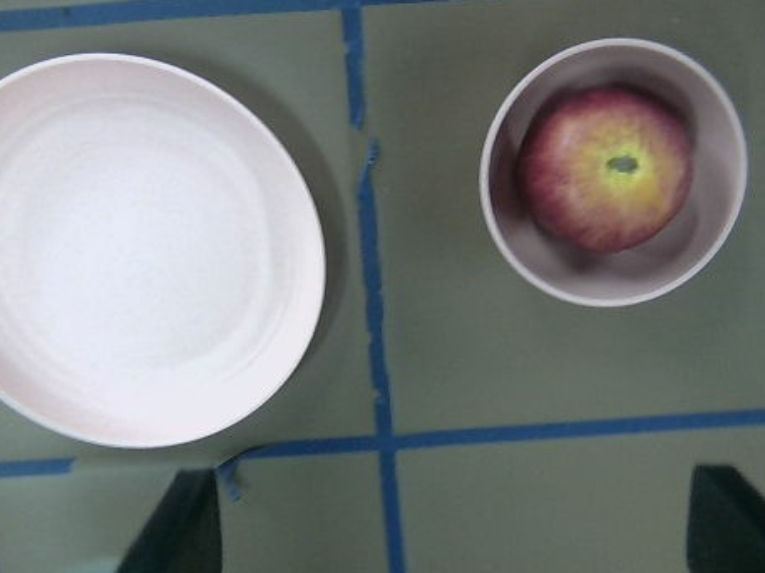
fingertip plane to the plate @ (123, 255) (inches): 9.9
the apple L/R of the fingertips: right
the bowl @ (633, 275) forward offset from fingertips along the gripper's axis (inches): 9.1
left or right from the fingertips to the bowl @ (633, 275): right
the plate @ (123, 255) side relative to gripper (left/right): left
